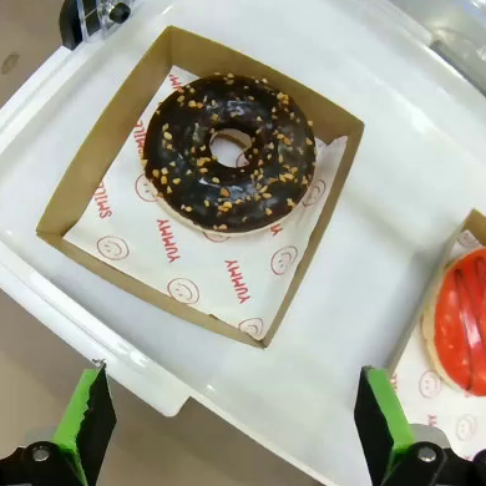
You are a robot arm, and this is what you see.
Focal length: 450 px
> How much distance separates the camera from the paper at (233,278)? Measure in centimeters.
24.5 centimeters
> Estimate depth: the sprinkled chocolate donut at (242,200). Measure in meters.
0.219 meters
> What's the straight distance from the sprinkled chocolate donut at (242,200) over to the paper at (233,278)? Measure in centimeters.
4.8 centimeters
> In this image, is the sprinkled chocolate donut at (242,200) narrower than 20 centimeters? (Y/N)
Y
